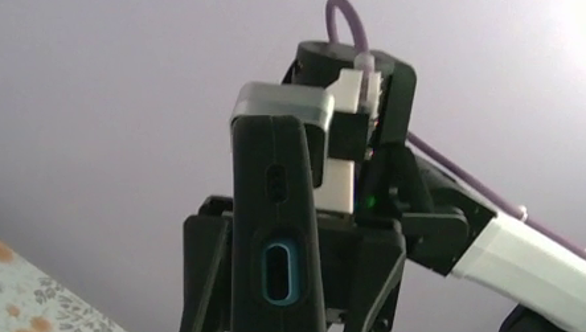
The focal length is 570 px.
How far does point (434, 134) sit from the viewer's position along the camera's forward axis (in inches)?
31.47

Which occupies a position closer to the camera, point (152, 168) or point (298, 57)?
point (298, 57)

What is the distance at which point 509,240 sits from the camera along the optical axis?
38.3 centimetres

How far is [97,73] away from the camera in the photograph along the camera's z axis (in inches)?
31.58

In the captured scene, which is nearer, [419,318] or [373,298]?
[373,298]

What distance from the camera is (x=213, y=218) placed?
0.27 m

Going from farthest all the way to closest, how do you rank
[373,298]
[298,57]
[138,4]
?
[138,4]
[298,57]
[373,298]

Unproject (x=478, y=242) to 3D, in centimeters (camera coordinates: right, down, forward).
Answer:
(12.0, 5.0, 37.6)

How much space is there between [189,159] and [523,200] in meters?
0.47

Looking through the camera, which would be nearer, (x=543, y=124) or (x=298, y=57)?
(x=298, y=57)

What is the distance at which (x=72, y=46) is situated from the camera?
79.7 cm

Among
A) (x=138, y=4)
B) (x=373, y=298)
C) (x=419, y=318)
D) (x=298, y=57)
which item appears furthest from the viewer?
(x=419, y=318)

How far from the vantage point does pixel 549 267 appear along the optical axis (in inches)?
15.61

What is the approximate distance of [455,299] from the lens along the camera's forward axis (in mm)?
837

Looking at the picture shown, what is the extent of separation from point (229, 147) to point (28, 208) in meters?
0.32

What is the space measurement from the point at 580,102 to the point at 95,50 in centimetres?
65.5

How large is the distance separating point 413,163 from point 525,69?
0.50m

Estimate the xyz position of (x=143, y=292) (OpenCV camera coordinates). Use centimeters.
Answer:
(-22.8, 19.3, 84.8)

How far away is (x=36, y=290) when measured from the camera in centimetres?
73.9

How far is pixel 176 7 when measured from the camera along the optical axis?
30.96 inches

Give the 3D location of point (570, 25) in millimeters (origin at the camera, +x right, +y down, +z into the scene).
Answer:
(353, -177, 770)

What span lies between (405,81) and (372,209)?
0.08 metres

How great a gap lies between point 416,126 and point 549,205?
217mm
